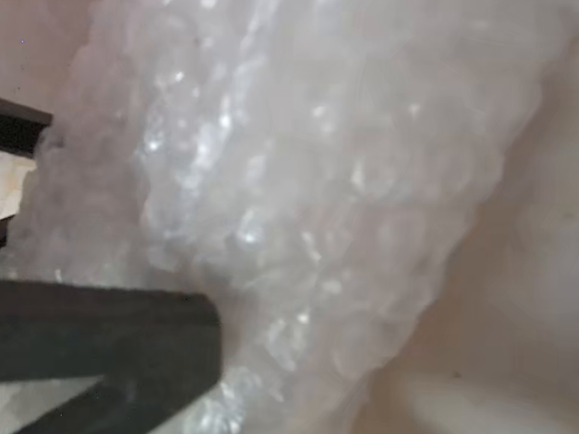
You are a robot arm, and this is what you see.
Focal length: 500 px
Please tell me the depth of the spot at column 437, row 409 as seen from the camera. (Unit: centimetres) 12.0
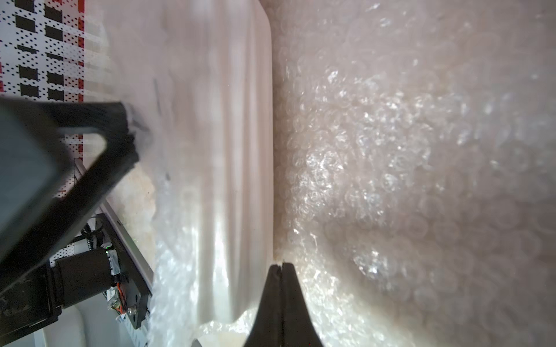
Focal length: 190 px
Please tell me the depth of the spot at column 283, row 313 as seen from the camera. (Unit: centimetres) 6.7
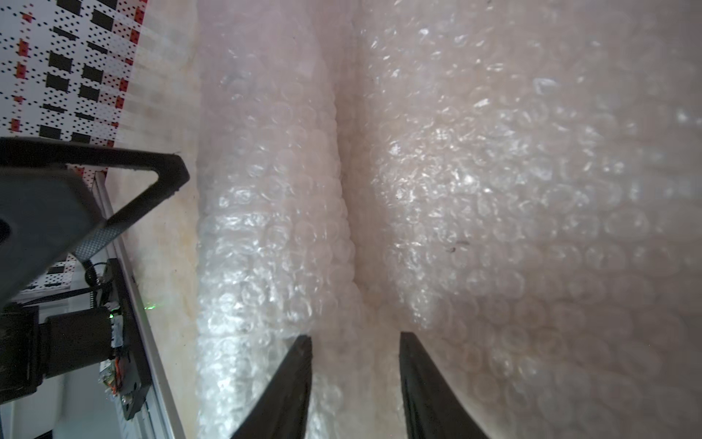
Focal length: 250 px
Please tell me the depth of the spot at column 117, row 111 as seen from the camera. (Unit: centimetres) 45.4
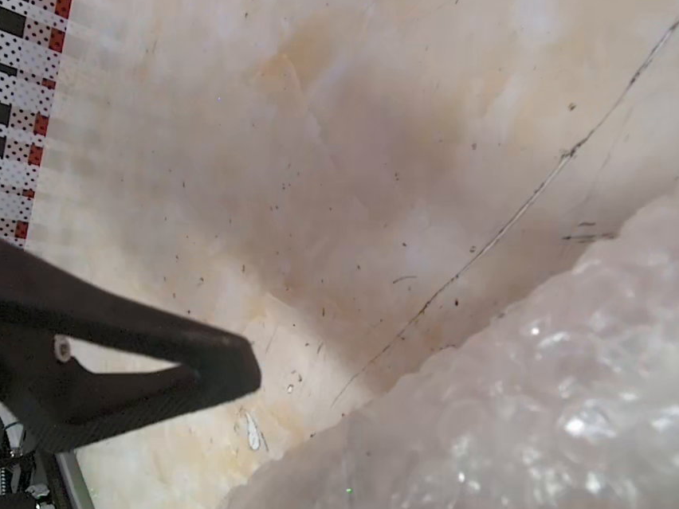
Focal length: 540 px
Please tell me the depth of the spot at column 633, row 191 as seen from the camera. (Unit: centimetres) 13.3
